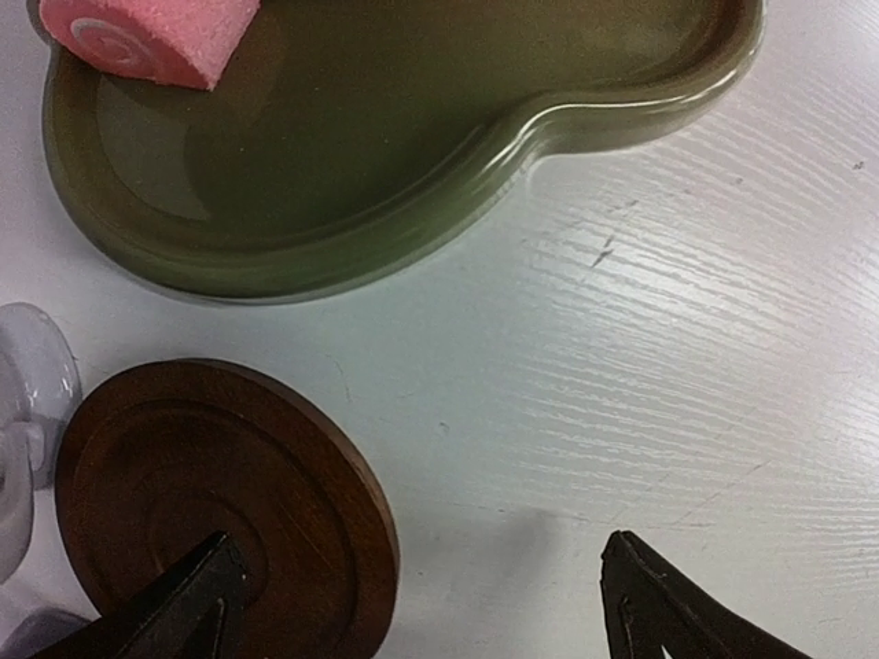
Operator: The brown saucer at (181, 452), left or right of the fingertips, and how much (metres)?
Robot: left by 0.065 metres
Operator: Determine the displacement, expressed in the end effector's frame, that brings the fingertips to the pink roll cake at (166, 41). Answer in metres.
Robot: left by 0.067 metres; up by 0.113 metres; forward by 0.053 metres
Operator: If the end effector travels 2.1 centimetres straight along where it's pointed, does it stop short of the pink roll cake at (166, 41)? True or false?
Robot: true
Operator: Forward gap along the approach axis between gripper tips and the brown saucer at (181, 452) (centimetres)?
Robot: 2.2 centimetres
